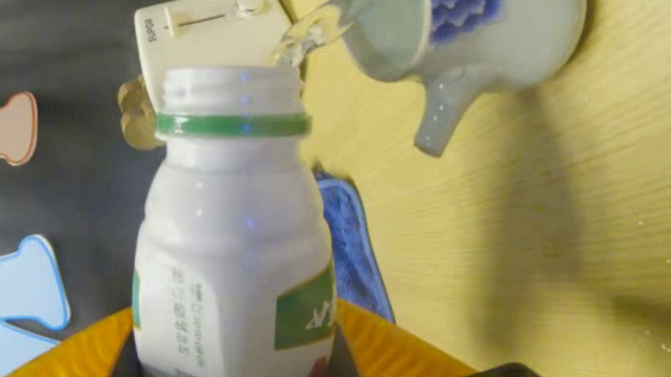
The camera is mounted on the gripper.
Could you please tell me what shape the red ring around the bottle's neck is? The ring is green, and round.
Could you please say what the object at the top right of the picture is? It is a pale grey pot with a spout or handle and a dark blue pattern.
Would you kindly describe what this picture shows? A white bottle is held upright in the view near a pale pot with a blue pattern, with a light wood-look surface on the right and a dark area on the left.
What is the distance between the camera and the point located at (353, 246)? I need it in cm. 37.3 centimetres
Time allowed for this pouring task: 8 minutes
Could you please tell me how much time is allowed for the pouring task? The time allowed is 8 minutes.
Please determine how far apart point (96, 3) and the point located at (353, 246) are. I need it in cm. 56.6 centimetres
